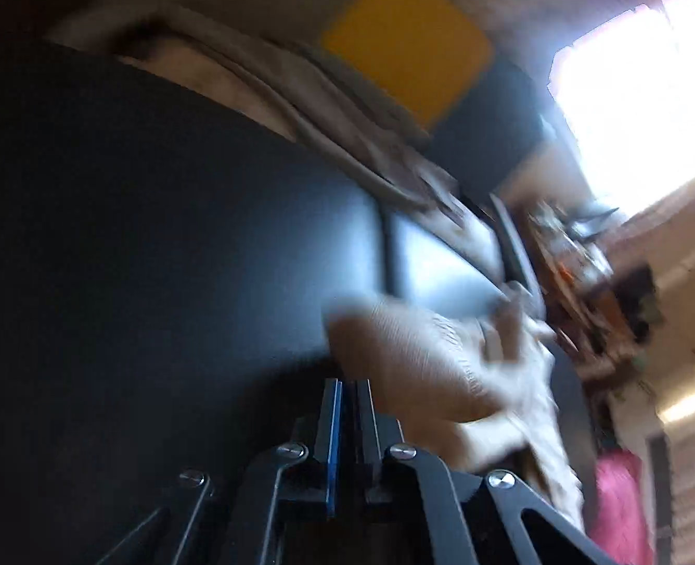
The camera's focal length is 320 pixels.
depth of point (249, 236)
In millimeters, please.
249

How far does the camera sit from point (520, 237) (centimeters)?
127.3

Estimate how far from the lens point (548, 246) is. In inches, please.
46.9

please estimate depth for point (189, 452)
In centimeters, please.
14.2

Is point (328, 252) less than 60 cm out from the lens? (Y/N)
Y

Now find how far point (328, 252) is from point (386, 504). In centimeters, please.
24.8

